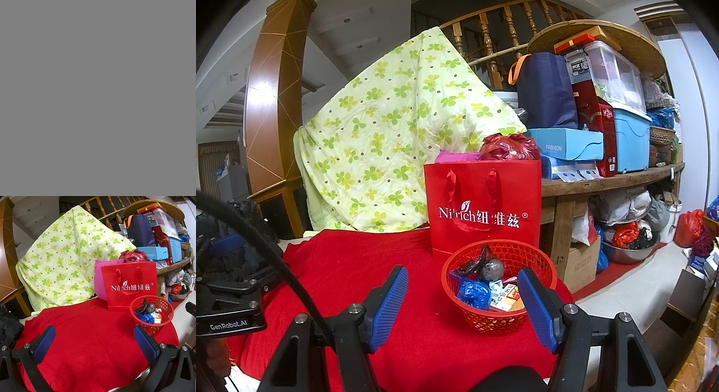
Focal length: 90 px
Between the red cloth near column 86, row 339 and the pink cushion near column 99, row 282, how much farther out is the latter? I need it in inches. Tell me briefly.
About 13.7 in.
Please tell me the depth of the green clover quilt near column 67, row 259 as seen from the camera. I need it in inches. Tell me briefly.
43.4 in.
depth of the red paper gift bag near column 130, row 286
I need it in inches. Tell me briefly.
22.0 in from the camera.
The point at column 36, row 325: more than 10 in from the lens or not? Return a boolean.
true
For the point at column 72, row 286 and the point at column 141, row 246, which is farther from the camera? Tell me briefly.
The point at column 72, row 286 is more distant.
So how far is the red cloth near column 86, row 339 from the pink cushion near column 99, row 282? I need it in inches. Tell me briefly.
Somewhere around 20.3 in.
